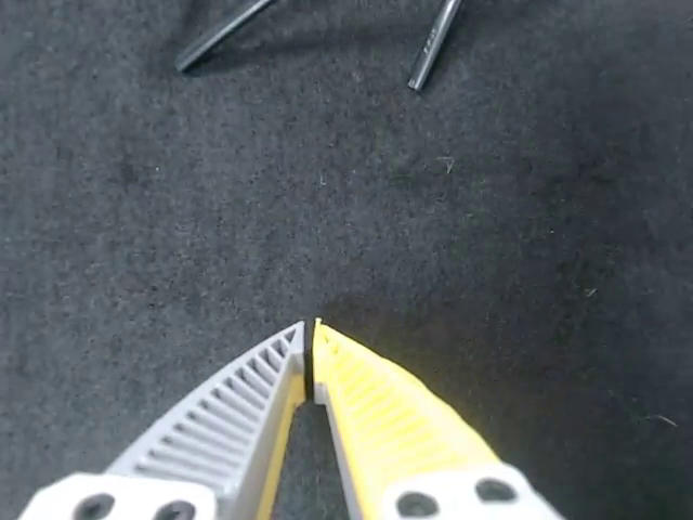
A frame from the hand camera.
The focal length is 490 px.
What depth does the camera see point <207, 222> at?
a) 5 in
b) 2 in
a
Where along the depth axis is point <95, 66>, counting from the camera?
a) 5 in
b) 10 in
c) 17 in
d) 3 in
a
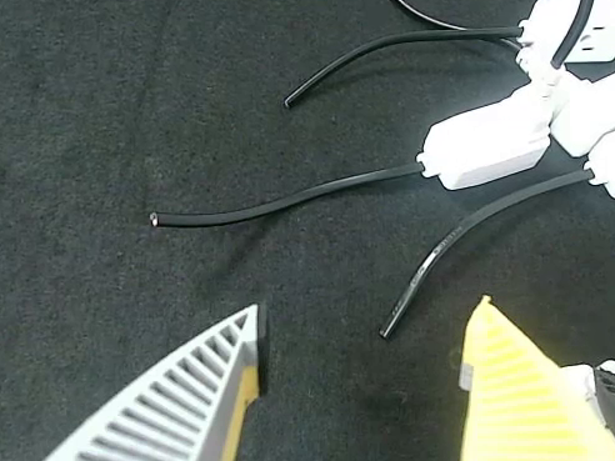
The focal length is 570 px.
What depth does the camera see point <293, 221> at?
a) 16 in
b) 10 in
b
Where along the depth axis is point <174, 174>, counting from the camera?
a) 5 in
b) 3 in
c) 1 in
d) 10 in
d
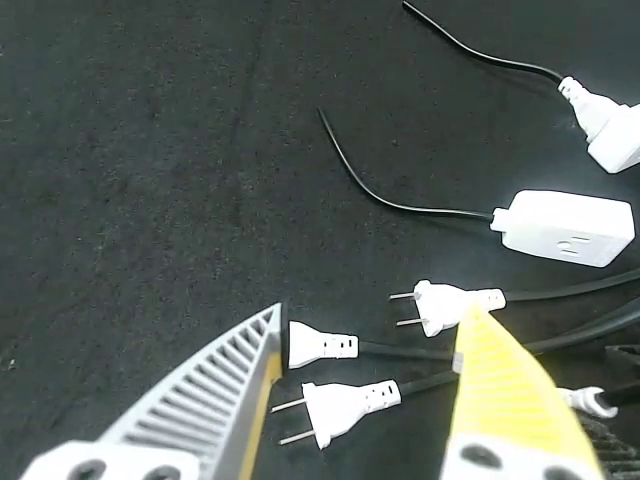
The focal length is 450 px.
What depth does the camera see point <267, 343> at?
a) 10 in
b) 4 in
b
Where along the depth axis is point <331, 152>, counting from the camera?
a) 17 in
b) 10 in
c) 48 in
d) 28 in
b
